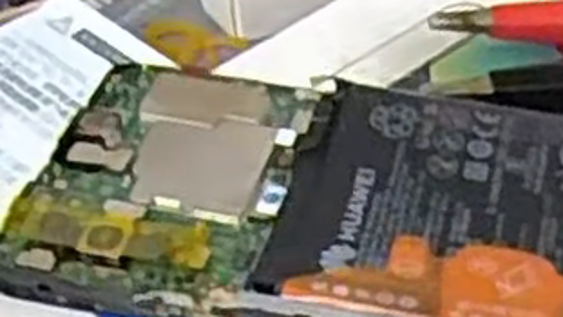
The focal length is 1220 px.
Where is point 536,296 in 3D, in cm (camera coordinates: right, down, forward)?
(4.7, 2.6, 22.2)

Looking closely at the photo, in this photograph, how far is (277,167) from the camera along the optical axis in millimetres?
258

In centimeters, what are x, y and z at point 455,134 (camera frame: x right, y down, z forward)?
(3.7, -0.5, 25.5)

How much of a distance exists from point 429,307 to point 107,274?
6.1cm

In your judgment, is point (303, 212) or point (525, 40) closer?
point (303, 212)

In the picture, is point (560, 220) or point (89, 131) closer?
point (560, 220)

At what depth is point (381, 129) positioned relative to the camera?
0.258m

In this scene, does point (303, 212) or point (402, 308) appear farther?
point (303, 212)

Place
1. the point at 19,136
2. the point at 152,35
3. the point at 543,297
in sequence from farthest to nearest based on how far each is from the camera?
the point at 152,35 > the point at 19,136 > the point at 543,297

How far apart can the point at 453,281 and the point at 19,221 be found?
0.280 feet

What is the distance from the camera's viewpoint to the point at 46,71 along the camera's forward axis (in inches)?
11.94

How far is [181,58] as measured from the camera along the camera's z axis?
1.037 feet

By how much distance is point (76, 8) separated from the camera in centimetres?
31.8

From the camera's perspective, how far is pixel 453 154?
251 millimetres

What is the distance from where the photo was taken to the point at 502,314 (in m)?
0.221

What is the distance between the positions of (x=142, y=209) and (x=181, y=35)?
0.285ft

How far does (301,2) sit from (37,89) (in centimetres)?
7.2

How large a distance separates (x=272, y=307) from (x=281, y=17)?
116 millimetres

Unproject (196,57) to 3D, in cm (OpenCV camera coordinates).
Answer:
(-2.2, -2.6, 31.7)

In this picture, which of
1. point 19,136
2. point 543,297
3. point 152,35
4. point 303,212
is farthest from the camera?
point 152,35

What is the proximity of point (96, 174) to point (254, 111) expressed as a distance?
0.038 metres

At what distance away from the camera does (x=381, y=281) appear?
0.227 meters

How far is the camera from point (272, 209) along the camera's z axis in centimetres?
24.8
